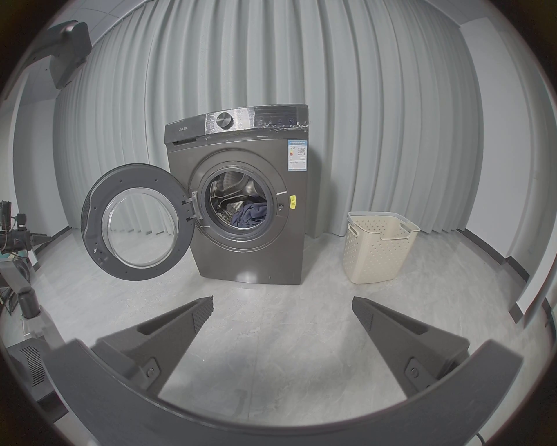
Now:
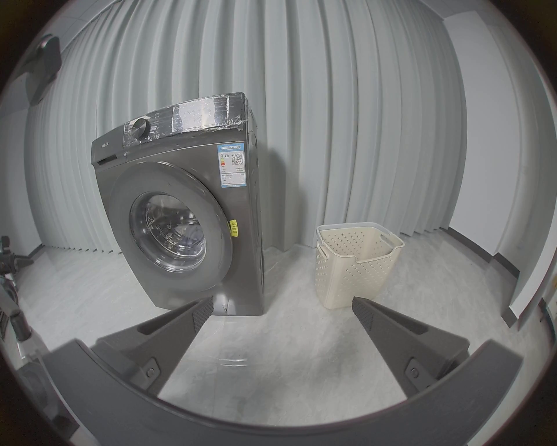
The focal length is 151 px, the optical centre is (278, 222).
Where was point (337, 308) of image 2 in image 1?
[363, 283]
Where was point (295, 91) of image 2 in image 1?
[330, 98]
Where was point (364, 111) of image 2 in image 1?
[388, 116]
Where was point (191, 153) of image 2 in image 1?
[267, 144]
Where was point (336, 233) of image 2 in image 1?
[363, 219]
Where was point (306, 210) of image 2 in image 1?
[336, 201]
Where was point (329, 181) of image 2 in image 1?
[357, 177]
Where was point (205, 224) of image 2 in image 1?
[270, 198]
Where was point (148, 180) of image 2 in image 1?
[225, 161]
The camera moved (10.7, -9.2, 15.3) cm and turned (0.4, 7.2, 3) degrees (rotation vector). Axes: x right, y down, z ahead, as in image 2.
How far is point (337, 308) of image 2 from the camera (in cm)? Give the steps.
Match in image 1: (363, 283)
Lens distortion: too large to triangulate
Estimated depth ≈ 65.9 cm
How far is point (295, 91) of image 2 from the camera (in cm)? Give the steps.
Match in image 1: (330, 98)
Lens distortion: too large to triangulate
Estimated depth ≈ 69.5 cm
